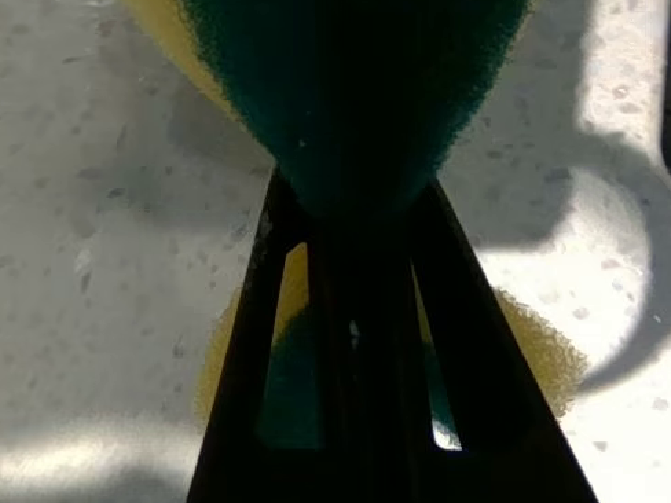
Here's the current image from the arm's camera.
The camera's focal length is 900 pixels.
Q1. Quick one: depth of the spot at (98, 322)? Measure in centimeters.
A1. The depth is 18.9 centimeters.

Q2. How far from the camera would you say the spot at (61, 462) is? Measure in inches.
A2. Estimated at 8.1 inches.

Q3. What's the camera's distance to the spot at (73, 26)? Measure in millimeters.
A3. About 160 millimeters from the camera.

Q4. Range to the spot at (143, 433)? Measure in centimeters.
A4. 20.2 centimeters.

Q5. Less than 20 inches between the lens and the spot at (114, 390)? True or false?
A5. true

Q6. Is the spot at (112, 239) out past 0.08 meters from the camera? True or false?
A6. true

